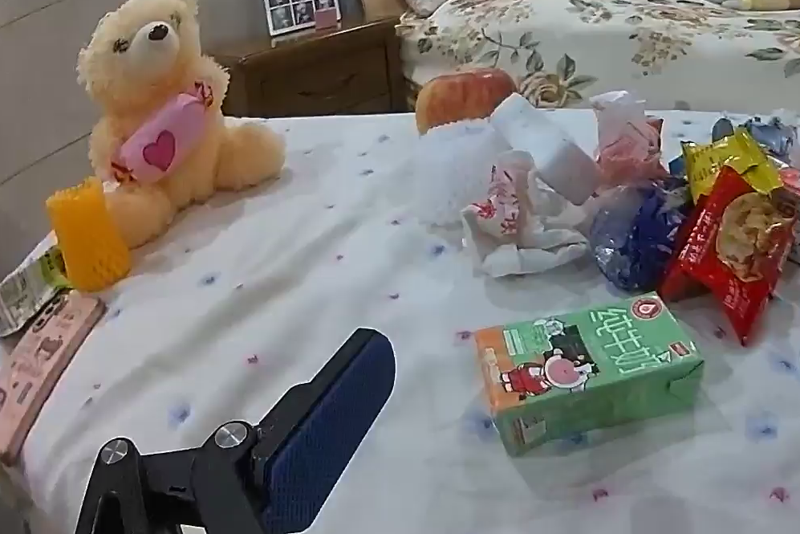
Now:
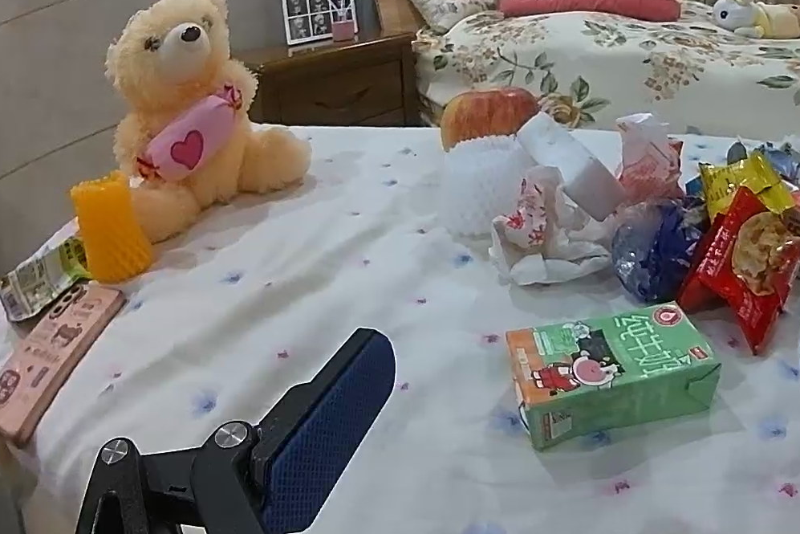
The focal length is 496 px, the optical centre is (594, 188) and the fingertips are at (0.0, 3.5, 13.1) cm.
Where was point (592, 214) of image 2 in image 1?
[570, 199]
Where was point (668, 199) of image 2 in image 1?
[649, 181]
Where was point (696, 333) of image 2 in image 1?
[677, 326]
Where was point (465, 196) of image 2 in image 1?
[439, 184]
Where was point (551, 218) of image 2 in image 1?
[524, 205]
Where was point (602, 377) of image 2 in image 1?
[575, 378]
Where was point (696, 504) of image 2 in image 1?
[679, 512]
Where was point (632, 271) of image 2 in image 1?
[611, 259]
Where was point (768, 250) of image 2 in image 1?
[755, 233]
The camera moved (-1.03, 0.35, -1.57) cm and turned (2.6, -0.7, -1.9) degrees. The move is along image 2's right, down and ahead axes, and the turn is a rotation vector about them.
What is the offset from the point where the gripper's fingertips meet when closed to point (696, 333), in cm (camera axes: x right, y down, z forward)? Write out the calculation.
In image 1: (677, 326)
Lens distortion: small
Corrected for the turn = (677, 326) rotated by (-2.6, 0.7, 1.9) degrees = (679, 354)
Disparity in y = 354 - 333 = 21 px
Pixels from centre = 354 - 188 = 166 px
Depth = (focal length * move down - pixels from centre * move ahead) / disparity = (496 * 0.35 - 166 * (-1.57)) / 21 = (173.6 - (-260.62)) / 21 = 434.22 / 21 = 20.7 cm
Right of the camera: about 4.5 cm
Down from the camera: about 6.3 cm
Offset = (right, down, depth) - fingertips = (4.5, 6.3, 20.7) - (0.0, 3.5, 13.1) = (4.5, 2.8, 7.6) cm
Between the fingers? no
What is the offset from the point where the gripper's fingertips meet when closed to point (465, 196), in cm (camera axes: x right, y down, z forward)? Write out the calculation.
In image 1: (439, 184)
Lens distortion: too large to triangulate
Depth by eye: about 33.0 cm
Right of the camera = (x - centre x) * depth / focal length = (465 - 594) * 33.0 / 496 = -8.6 cm
Down from the camera = (y - centre y) * depth / focal length = (196 - 188) * 33.0 / 496 = 0.5 cm
Offset = (right, down, depth) - fingertips = (-8.6, 0.5, 33.0) - (0.0, 3.5, 13.1) = (-8.6, -3.0, 19.9) cm
Between the fingers? no
